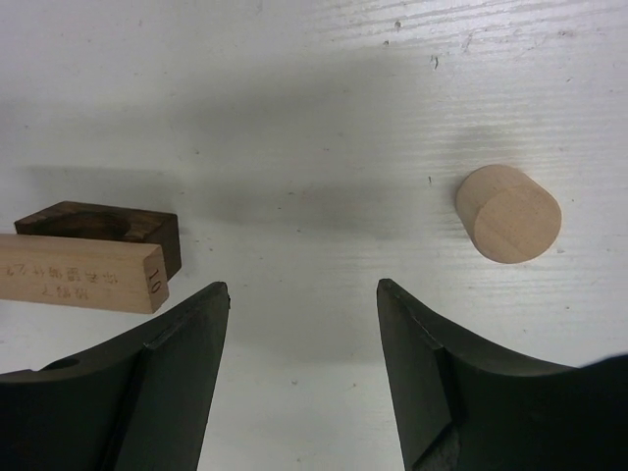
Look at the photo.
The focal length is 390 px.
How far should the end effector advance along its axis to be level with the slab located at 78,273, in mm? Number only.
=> 6
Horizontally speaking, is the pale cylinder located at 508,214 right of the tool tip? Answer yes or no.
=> yes
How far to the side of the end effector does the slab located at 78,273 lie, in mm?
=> left by 87
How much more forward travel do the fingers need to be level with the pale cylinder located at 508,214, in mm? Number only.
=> 9
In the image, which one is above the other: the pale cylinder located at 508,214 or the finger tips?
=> the pale cylinder located at 508,214
